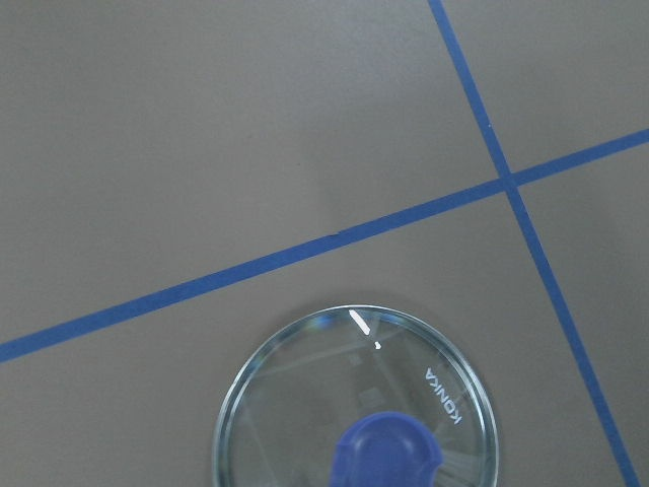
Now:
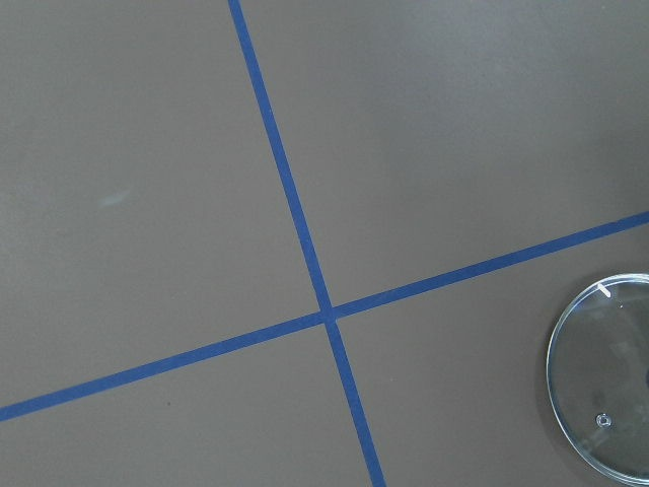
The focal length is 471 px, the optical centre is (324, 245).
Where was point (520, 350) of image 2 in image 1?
[190, 426]
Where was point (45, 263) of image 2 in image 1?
out of view
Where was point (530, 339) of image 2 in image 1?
[206, 408]
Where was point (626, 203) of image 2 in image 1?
[355, 207]
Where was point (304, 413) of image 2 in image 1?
out of view
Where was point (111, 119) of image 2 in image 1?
out of view
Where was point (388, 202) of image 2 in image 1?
out of view
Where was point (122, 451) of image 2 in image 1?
out of view
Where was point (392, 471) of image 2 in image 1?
out of view
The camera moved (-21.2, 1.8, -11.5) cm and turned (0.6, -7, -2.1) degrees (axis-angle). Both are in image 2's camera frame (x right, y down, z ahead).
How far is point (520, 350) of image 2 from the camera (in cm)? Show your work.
Match in image 1: (190, 426)
Lens distortion: small
Without the rotation = (190, 426) rotated by (-0.6, 7, 2.1) degrees = (244, 423)
Parallax in x = 244 - 520 = -276 px
Pixels from centre = 244 - 324 = -80 px
Depth = (focal length · move right - pixels from centre · move ahead) / parallax = (471 · (-21.2) - (-80) · (-11.5)) / (-276) = (-9985.2 - 920) / (-276) = -10905.2 / (-276) = 39.5 cm
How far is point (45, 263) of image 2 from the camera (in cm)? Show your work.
Match in image 1: out of view, so can't triangulate
Depth ≈ 38.0 cm
